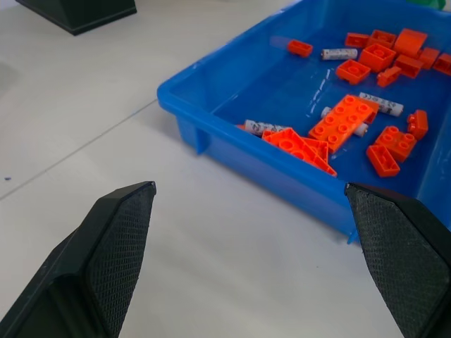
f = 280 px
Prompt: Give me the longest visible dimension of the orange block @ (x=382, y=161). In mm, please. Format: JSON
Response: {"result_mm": 31}

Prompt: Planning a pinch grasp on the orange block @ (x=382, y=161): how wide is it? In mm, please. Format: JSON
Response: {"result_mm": 17}

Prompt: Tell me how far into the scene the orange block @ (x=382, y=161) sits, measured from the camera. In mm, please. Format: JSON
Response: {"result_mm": 229}

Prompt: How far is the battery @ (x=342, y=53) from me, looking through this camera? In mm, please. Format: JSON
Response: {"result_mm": 339}

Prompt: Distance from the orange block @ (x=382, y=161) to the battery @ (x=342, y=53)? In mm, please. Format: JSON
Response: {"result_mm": 176}

